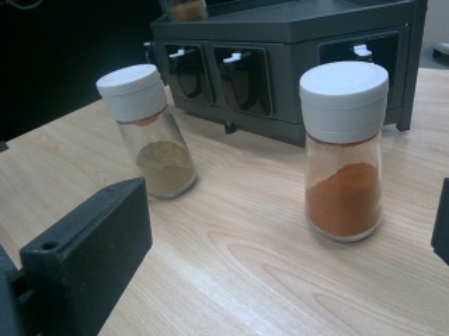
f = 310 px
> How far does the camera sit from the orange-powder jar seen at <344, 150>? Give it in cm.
21.4 cm, roughly.
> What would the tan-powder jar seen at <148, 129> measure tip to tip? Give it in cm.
Roughly 14.4 cm at its longest.
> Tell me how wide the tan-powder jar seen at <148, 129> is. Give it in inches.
Probably around 2.2 in.
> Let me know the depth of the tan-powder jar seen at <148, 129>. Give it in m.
That's 0.308 m.
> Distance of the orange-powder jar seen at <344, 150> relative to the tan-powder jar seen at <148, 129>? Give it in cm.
Just about 19.8 cm.
